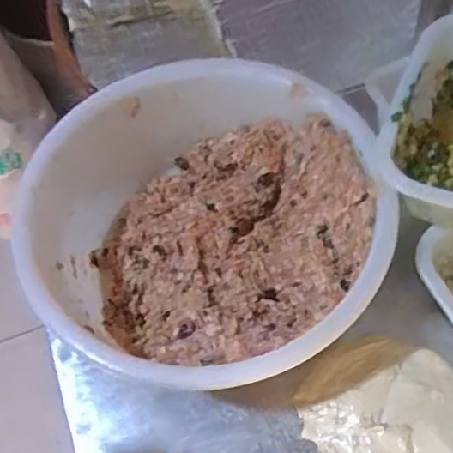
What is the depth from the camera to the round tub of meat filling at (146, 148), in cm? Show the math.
Edges: (10, 223), (399, 223)
Actual size across the line of sight ≈ 42.1 cm
Size in pixels = 399 - 10 = 389 px
Focal length ≈ 600 px
Depth = focal length × actual size / size in pixels = 600 × 42.1 / 389 = 64.9 cm
